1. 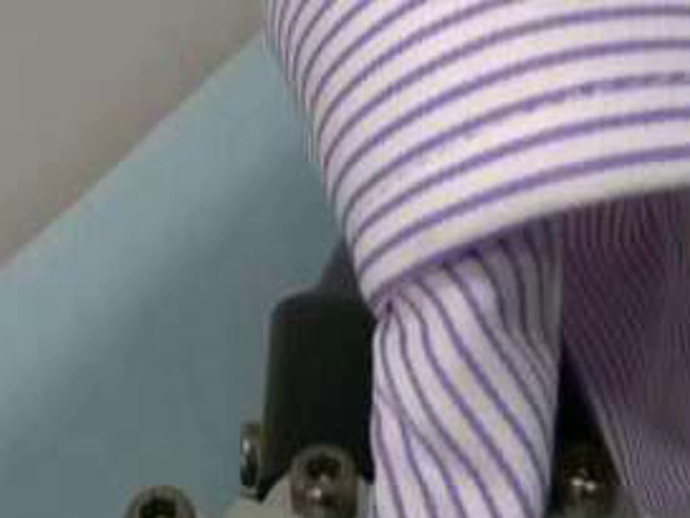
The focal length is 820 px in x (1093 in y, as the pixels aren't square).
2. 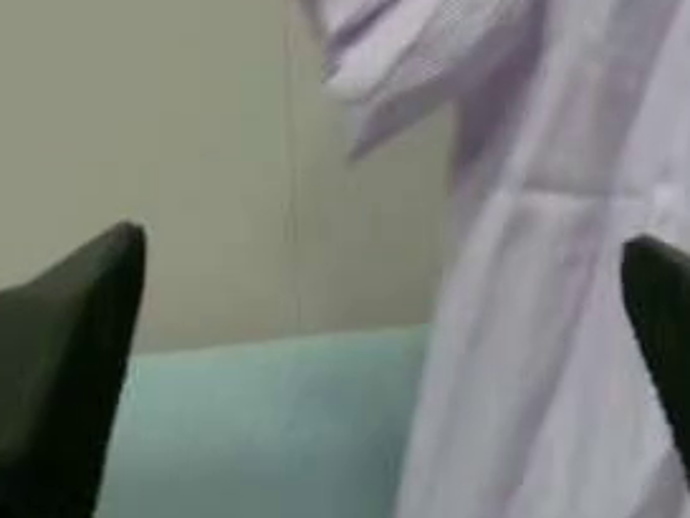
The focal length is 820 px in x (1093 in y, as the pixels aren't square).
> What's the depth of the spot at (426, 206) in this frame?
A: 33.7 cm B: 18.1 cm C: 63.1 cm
C
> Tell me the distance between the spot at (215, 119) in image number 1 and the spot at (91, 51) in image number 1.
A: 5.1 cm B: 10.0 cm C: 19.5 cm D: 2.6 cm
B
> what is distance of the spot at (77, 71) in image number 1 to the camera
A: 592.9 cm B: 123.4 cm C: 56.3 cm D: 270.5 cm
C
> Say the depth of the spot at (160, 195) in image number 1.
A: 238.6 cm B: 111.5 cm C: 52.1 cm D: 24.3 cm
C
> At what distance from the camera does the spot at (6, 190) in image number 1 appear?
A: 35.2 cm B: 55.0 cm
B
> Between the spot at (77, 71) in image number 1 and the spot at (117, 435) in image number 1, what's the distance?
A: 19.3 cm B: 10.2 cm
A
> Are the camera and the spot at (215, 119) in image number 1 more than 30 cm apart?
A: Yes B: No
A
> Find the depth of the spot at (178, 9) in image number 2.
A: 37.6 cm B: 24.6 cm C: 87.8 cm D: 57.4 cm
D
